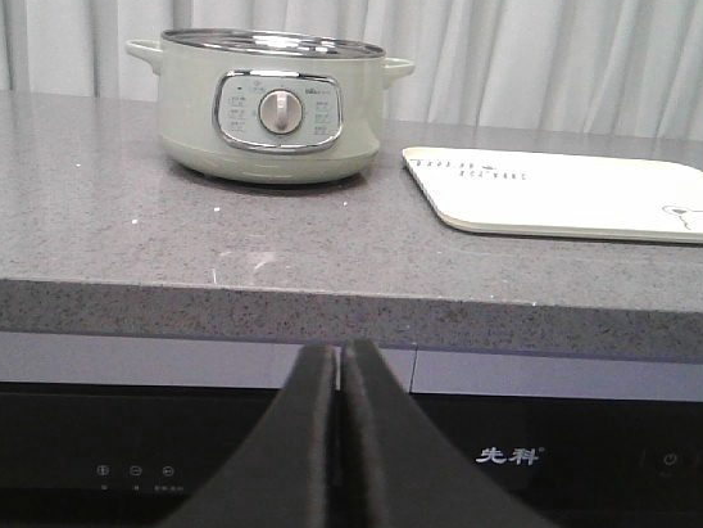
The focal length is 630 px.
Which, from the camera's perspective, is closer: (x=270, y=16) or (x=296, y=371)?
(x=296, y=371)

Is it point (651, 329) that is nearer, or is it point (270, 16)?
point (651, 329)

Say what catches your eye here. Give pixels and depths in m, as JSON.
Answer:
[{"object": "pot", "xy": [273, 109], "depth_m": 0.561}, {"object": "tray", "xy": [592, 192], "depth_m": 0.704}]

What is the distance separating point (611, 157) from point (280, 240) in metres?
0.590

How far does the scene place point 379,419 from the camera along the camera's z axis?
0.293ft

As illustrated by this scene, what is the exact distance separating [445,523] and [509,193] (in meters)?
0.637

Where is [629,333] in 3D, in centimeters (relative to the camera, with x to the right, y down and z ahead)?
(19.8, 4.9, 46.7)

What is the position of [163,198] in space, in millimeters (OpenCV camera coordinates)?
(-173, -60, 578)

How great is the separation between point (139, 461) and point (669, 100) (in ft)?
3.229

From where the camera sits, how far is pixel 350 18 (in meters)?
0.983

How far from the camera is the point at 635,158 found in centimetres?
90.5

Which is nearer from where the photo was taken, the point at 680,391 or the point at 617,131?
the point at 680,391

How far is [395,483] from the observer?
0.074 m

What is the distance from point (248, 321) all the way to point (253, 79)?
236mm

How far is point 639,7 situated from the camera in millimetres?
989

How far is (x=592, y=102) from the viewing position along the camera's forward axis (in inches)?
41.41

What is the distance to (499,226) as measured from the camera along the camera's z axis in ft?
1.839

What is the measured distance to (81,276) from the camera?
1.394 ft
